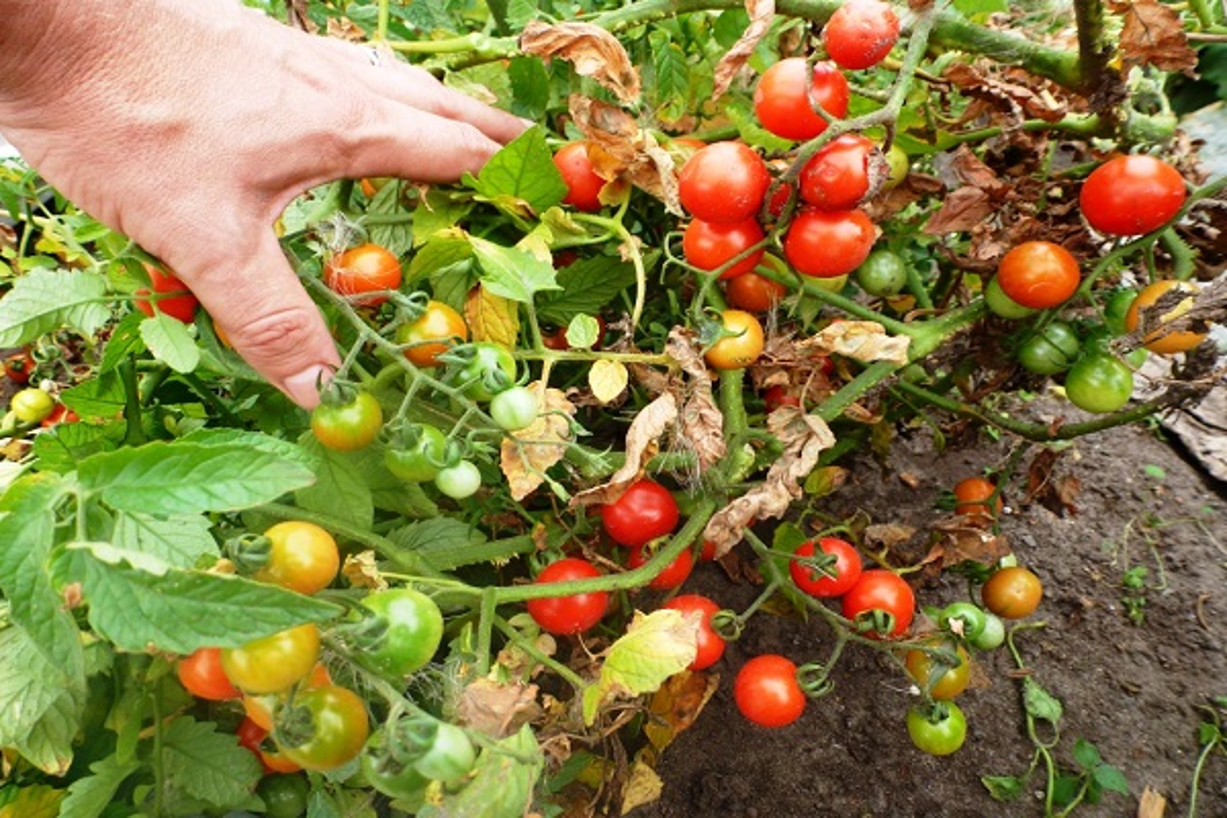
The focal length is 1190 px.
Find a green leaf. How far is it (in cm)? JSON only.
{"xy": [187, 608], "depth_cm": 27.5}
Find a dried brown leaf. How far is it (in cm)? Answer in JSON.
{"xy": [585, 54], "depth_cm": 37.8}
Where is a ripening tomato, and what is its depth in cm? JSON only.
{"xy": [1131, 195], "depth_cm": 36.5}
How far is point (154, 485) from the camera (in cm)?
29.4
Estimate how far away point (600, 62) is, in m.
0.378
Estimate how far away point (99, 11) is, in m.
0.362
